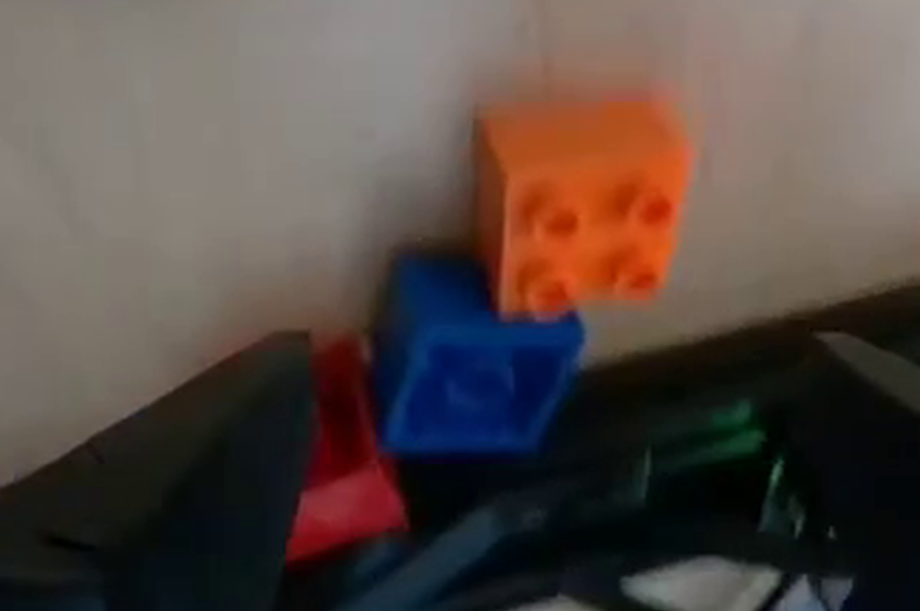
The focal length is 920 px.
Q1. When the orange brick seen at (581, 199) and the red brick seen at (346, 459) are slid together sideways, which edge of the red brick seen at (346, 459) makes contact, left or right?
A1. right

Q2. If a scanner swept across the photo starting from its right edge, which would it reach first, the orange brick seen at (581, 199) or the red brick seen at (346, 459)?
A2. the orange brick

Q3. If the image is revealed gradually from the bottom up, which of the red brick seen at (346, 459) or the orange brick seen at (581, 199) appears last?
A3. the orange brick

